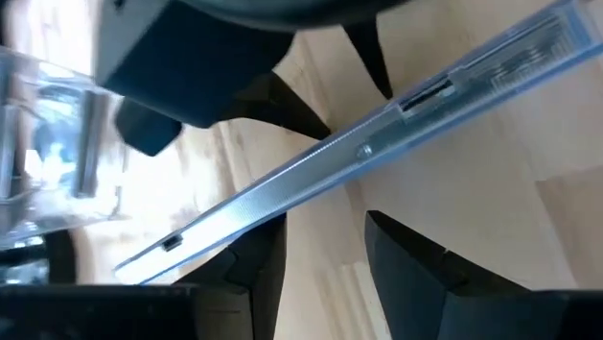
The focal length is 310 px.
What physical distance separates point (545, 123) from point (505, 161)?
0.077 feet

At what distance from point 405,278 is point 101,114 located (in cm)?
37.4

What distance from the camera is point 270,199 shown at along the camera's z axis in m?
0.095

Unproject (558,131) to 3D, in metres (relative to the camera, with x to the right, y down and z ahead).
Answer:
(0.117, -0.018, 0.140)

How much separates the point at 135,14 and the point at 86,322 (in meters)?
0.068

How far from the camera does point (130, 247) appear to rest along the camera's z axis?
1.011 feet

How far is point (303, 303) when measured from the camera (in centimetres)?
20.5

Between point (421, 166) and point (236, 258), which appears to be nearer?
point (236, 258)

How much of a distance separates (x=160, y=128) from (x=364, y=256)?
0.135 metres

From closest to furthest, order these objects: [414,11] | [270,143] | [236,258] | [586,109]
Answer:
[236,258]
[586,109]
[414,11]
[270,143]

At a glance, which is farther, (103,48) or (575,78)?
(575,78)

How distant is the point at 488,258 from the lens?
15.2 cm

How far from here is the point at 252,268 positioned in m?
0.065

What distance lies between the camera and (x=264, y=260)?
6.8 centimetres

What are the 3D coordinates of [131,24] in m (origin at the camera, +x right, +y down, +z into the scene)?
(-0.040, -0.034, 0.073)

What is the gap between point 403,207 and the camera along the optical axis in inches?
6.87

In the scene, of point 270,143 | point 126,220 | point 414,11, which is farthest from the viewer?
point 126,220

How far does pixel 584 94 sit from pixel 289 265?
18.3cm

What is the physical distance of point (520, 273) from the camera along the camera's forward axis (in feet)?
0.477

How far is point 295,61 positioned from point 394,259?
6.61 inches

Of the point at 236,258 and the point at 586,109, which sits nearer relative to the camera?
the point at 236,258

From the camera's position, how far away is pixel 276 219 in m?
0.098

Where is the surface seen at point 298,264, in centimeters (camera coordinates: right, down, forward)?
(-0.2, 6.4, 20.8)
